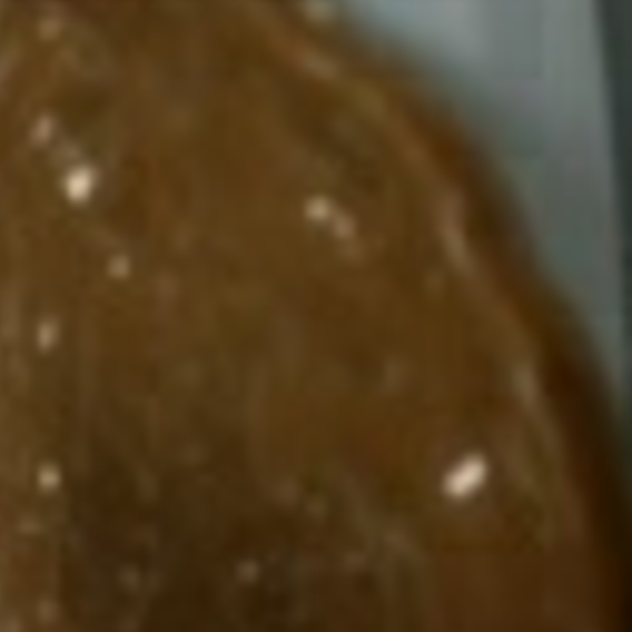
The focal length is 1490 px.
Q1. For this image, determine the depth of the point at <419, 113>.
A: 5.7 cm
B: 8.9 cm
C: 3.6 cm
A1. A

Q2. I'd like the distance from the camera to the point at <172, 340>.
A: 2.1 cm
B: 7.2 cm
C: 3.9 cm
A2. B

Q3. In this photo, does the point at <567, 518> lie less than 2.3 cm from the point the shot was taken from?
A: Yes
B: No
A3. B

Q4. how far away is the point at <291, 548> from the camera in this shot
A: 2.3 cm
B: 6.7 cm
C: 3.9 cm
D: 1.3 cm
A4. B

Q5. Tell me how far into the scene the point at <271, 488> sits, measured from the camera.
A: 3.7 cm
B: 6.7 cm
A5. B

